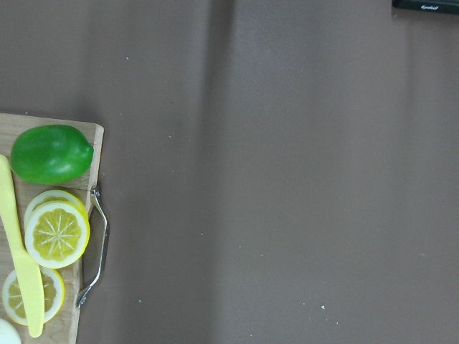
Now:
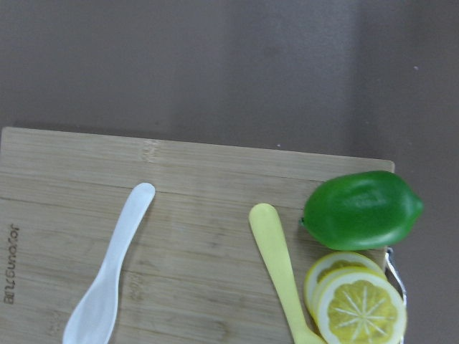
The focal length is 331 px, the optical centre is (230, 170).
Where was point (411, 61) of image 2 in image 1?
[123, 53]
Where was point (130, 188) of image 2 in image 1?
out of view
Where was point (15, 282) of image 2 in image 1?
out of view
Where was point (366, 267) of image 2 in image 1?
[67, 200]
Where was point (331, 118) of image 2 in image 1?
[65, 92]
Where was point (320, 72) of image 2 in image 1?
[59, 57]
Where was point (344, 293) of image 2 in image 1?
[46, 219]
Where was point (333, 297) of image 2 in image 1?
[38, 222]
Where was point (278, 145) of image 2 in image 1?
[25, 111]
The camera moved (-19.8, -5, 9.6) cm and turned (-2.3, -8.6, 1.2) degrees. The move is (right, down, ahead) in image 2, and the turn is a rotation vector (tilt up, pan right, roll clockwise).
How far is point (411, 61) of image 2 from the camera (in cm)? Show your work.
Same point in image 1: (123, 53)
Lens distortion: small
With the camera's turn undone = (123, 53) rotated by (2.3, 8.6, -1.2) degrees = (172, 44)
Disparity in x = 172 - 411 = -239 px
Pixels from centre = 172 - 230 = -58 px
Depth = (focal length × move right - pixels from centre × move ahead) / disparity = (331 × (-19.8) - (-58) × 9.6) / (-239) = (-6553.8 - (-556.8)) / (-239) = -5997 / (-239) = 25.1 cm
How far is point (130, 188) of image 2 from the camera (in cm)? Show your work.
Same point in image 1: out of view, so can't triangulate
Depth ≈ 27.5 cm
